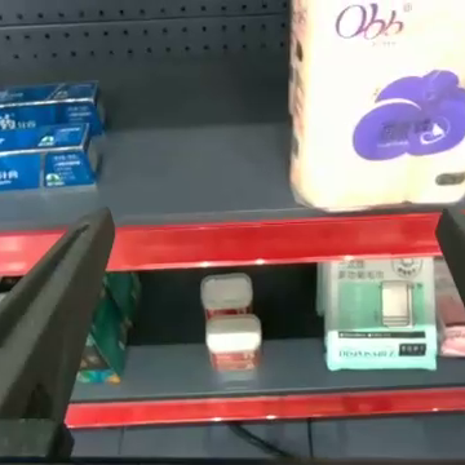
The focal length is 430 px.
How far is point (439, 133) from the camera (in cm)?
31.4
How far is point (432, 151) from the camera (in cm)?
32.5
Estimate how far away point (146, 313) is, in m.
0.74
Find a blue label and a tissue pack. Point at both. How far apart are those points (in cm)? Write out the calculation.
Blue label: at (417, 123), depth ≈ 30.5 cm
Tissue pack: at (377, 302), depth ≈ 67.2 cm
Offset in the image plane ≈ 20.2 cm
Depth offset = 67.2 - 30.5 = 36.7 cm
Straight-line distance = √(offset in the image plane² + depth offset²) = √(20.2² + 36.7²) = 41.9 cm
